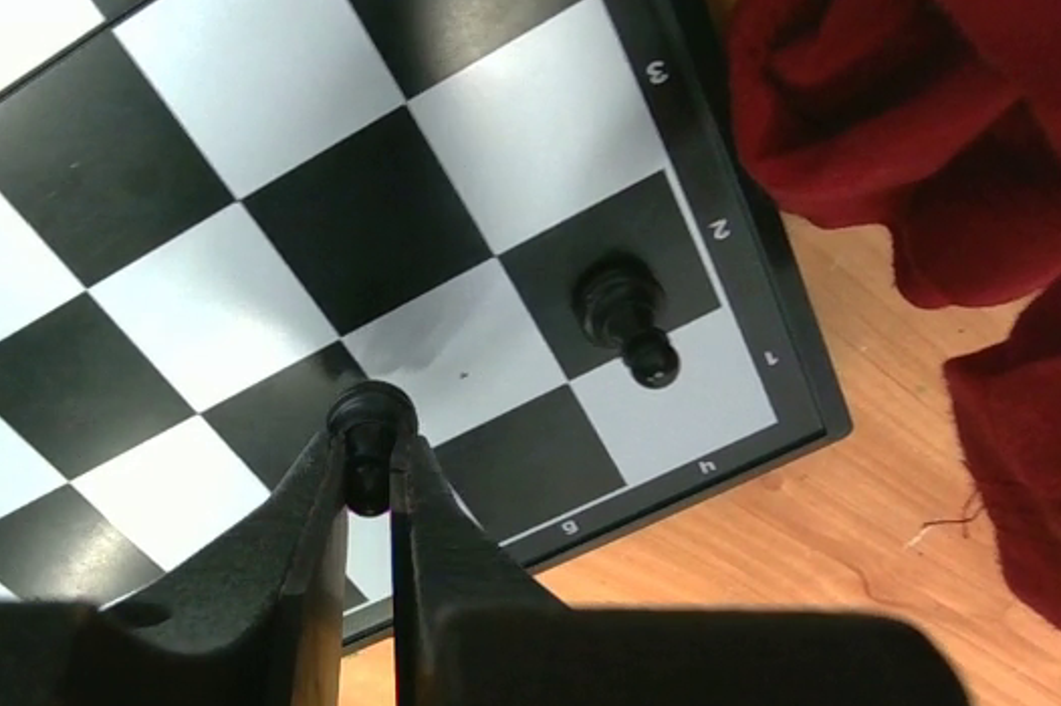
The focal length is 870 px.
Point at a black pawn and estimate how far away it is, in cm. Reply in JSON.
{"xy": [620, 293], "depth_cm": 15.0}
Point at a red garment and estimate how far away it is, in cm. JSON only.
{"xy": [1001, 27], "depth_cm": 9.4}
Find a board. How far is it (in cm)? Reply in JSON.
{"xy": [247, 118], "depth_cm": 13.5}
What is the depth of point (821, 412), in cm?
17.5
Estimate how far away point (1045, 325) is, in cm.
10.1
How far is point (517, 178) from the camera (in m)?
0.143
